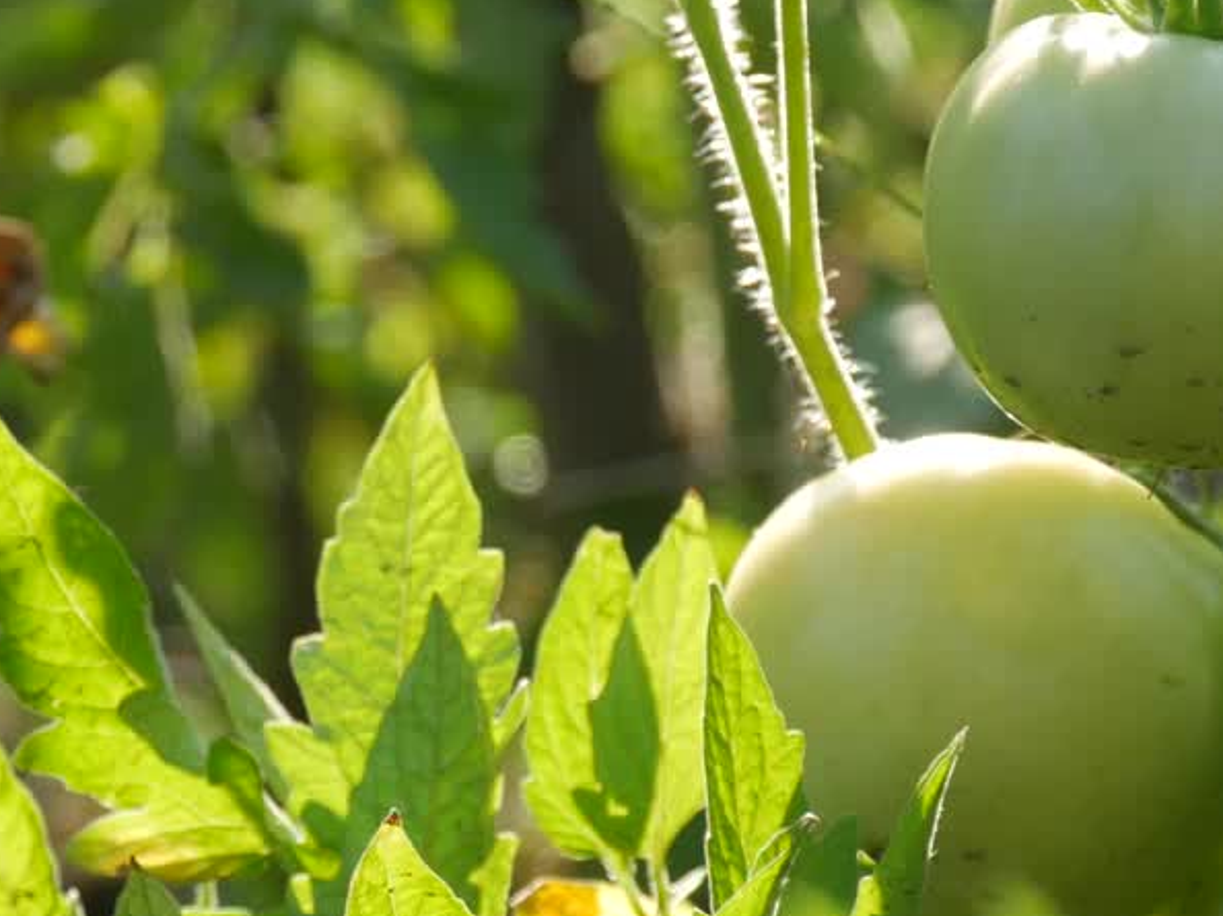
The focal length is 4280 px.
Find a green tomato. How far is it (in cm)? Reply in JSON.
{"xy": [1014, 672], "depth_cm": 60.1}
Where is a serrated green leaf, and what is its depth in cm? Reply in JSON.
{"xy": [95, 674], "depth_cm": 62.7}
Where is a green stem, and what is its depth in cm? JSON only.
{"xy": [801, 147], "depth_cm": 61.4}
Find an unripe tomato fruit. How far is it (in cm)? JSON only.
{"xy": [1189, 241], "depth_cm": 53.7}
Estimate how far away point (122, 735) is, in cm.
63.0
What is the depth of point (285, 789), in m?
0.64
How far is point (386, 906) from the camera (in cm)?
53.2
